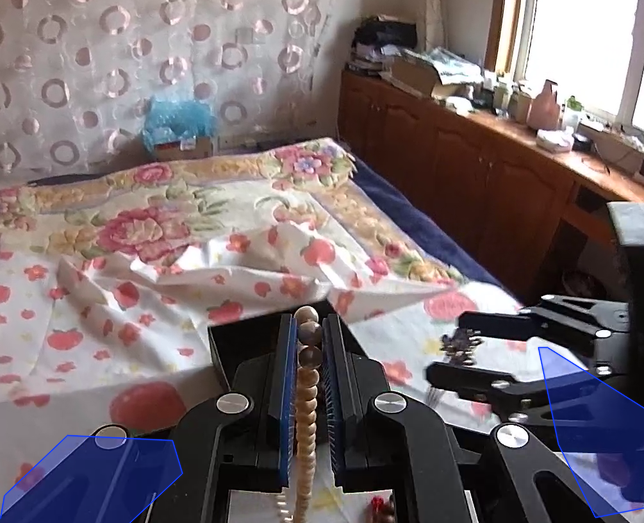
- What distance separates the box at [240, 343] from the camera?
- 379 mm
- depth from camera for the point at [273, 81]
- 1965 mm
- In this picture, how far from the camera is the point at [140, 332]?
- 689 mm
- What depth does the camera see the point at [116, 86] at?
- 1603 mm
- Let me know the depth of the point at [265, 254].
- 973 mm
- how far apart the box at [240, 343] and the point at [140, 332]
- 412 mm
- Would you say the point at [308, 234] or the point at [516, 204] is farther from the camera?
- the point at [516, 204]
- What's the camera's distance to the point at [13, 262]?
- 791 mm
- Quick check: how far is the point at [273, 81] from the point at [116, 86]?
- 844 mm
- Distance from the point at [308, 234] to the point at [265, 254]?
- 143 mm
